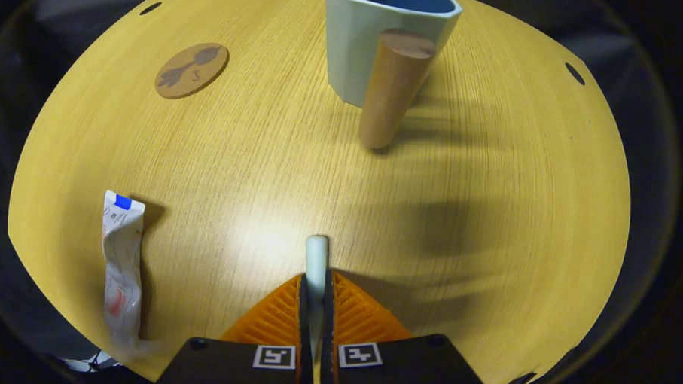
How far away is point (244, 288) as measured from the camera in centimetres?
14.1

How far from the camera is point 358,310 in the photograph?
0.104 m

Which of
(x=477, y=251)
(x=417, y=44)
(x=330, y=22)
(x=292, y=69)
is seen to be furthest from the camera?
(x=292, y=69)

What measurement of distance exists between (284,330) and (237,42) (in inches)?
10.81

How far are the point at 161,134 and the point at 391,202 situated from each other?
0.197 meters

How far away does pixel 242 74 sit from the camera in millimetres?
176

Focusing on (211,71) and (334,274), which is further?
(211,71)

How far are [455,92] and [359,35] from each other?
0.124 metres

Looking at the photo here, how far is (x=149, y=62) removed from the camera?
0.176 metres

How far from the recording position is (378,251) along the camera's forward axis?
152mm

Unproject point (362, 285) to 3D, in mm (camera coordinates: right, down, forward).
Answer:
(15, 69, 147)

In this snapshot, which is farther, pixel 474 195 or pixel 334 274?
pixel 474 195

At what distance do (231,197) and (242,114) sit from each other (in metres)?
0.074

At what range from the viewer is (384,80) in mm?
89

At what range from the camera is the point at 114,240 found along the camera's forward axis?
4.23 inches

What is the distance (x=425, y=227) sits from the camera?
15.7cm

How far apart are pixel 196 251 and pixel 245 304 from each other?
5.5 cm

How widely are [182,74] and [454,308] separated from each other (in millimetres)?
330

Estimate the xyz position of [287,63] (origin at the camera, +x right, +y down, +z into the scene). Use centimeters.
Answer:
(-4.5, -12.9, 18.1)

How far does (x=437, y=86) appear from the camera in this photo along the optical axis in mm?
185

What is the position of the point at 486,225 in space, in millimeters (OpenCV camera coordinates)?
(112, 30, 160)

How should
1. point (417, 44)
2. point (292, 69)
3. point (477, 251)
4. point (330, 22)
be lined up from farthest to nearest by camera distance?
point (292, 69) → point (477, 251) → point (330, 22) → point (417, 44)
